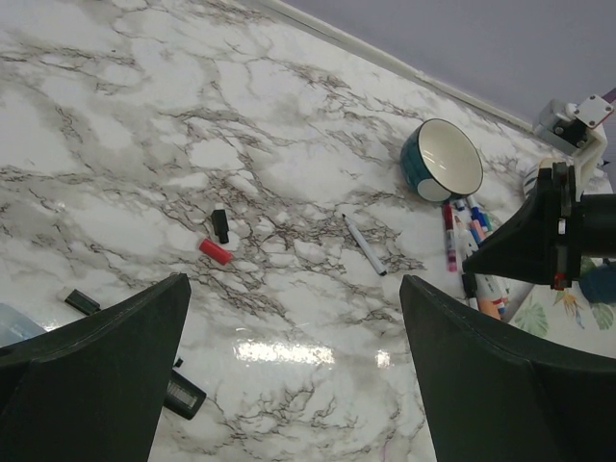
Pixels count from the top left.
Tell me whether the jaws would still fall short of the red cap at (208, 247) once pushed 80 millimeters along their axis.
Yes
How far does the teal bowl at (439, 158) sit from the gripper fingertips? Use mm.
~403 millimeters
The red cap at (208, 247) is to the right of the end effector, true?
No
whats the distance to the pen at (369, 252) from the gripper fingers
Use mm.
~306 millimeters
